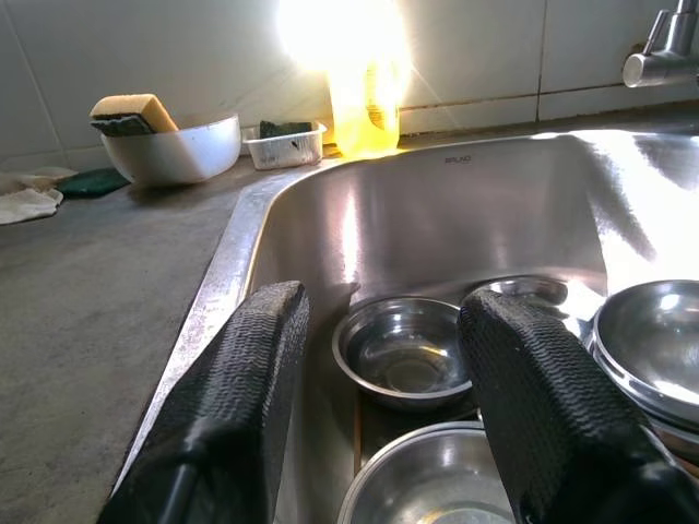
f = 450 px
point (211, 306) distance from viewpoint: 22 cm
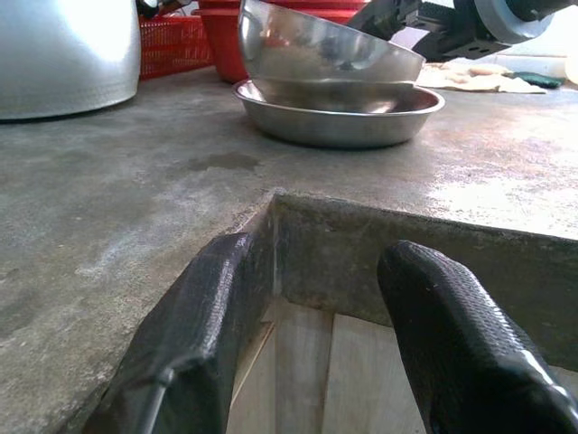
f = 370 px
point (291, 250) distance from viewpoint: 21 cm
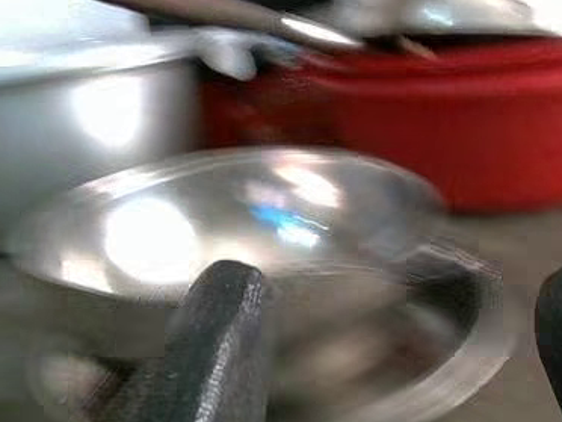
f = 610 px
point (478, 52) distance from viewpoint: 33 cm
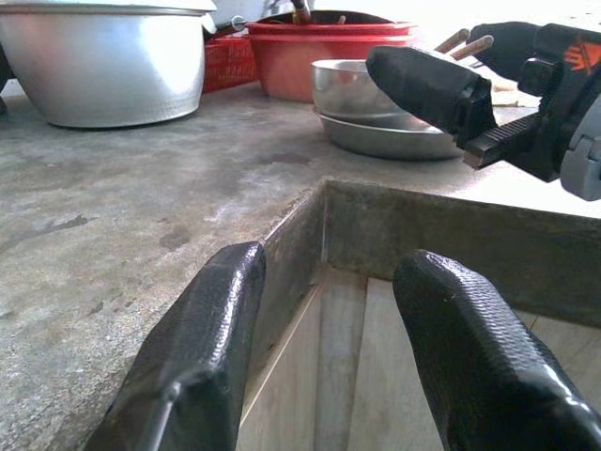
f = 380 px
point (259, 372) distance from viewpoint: 23 cm
